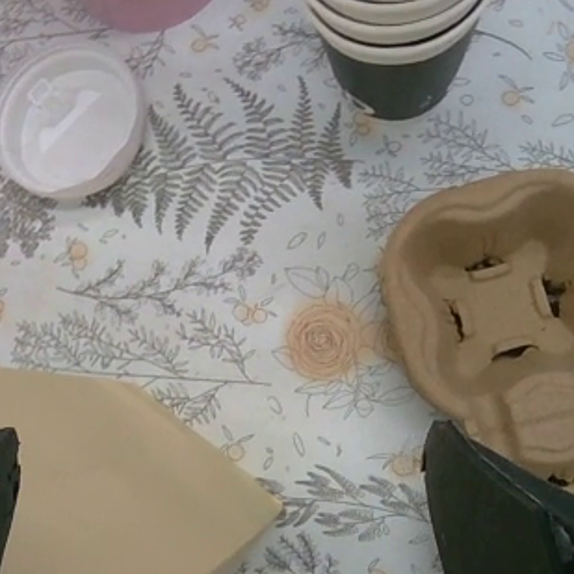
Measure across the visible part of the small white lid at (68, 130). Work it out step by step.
Real size ≈ 9.5 cm
Edges: (68, 45), (68, 203)
Size in the image = 203 - 45 = 158 px
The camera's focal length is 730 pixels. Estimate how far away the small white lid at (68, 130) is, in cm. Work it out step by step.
Distance = focal length * real size / size in the image = 730 * 9.5 / 158 = 43.9 cm
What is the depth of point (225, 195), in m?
0.414
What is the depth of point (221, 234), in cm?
41.2
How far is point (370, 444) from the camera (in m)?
0.385
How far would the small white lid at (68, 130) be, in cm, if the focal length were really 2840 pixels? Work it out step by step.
Distance = focal length * real size / size in the image = 2840 * 9.5 / 158 = 170.8 cm
